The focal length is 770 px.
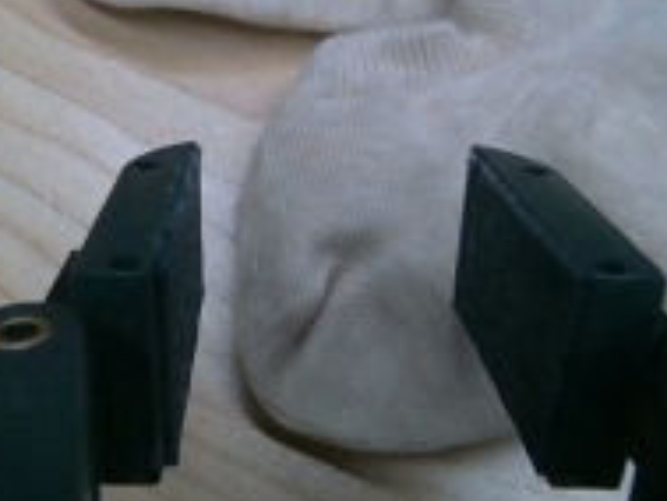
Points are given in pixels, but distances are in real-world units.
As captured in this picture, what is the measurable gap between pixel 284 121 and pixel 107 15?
0.052 m

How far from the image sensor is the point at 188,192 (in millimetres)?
93

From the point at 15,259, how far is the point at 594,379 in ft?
0.304

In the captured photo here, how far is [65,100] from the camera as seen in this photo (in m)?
0.140

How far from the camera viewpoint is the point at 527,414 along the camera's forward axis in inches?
3.26

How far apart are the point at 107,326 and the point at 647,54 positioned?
100mm

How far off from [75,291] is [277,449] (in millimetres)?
54

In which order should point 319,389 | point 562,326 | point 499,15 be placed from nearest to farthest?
point 562,326, point 319,389, point 499,15

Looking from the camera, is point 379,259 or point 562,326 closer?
point 562,326

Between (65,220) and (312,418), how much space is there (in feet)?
0.176

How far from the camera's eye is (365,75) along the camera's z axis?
12.9cm

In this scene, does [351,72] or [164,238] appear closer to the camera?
[164,238]

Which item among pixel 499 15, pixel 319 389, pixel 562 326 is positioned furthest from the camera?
pixel 499 15

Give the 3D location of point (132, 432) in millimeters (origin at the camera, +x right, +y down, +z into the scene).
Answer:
(-20, 18, 75)

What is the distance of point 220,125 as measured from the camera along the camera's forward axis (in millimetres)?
141

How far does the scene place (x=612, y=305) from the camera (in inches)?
2.83

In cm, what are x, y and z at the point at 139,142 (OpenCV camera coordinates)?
(-3.6, -2.0, 13.7)

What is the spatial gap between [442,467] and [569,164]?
0.165 feet

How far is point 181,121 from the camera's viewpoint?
0.140 metres

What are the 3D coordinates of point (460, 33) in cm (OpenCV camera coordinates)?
(2.2, -3.8, 13.3)

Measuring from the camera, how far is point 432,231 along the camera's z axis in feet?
0.394

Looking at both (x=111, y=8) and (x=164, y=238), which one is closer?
(x=164, y=238)

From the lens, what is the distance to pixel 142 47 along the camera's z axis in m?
0.147
